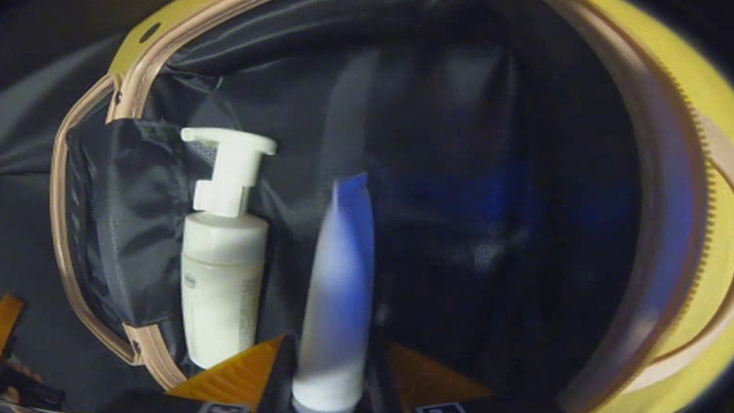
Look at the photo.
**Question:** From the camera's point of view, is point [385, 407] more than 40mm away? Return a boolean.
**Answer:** true

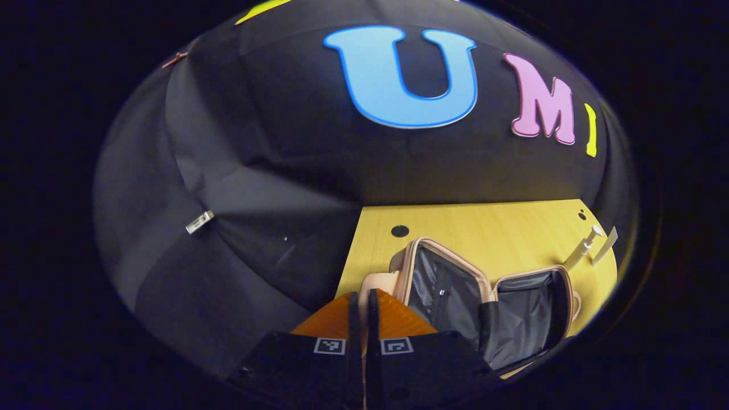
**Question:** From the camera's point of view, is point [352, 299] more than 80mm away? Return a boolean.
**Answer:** true

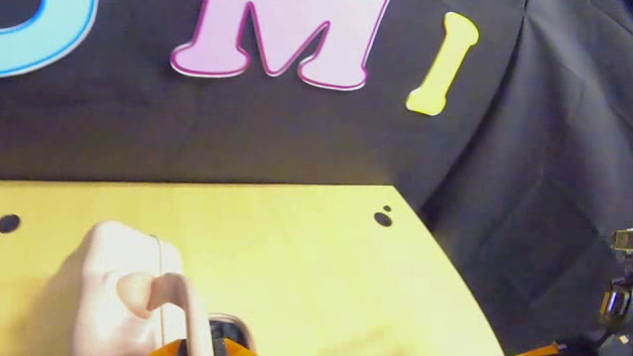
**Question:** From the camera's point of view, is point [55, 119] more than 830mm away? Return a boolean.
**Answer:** false

